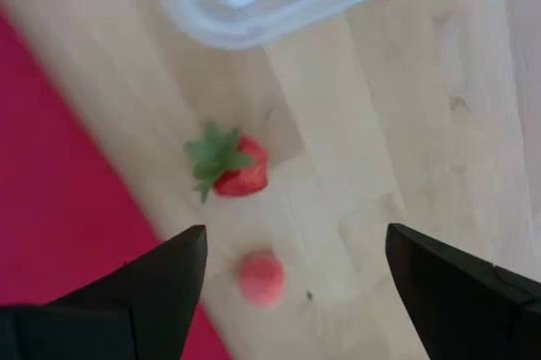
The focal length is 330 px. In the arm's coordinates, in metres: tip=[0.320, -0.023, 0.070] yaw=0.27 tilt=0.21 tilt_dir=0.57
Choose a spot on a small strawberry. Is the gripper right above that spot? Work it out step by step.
Small strawberry: at (228, 155)
Where the gripper would land: (263, 188)
Error right in the picture ≈ -0.016 m
Error up in the picture ≈ 0.017 m
Picture right, in the arm's axes = (cos(yaw), sin(yaw)) = (cos(0.27), sin(0.27)) = (0.964, 0.267)
Picture up, in the arm's axes = (-sin(yaw), cos(yaw)) = (-0.267, 0.964)
Move = error right * picture right + error up * picture up = -0.016 * (0.964, 0.267) + 0.017 * (-0.267, 0.964) = (-0.020, 0.012) m
Goal = tip + move = (0.320, -0.023) + (-0.020, 0.012) = (0.300, -0.011) m
Distance to move = sqrt((-0.020)^2 + 0.012^2) = 0.023 m
Lined up (within 0.02 m)? 0.023 >= 0.02, so no
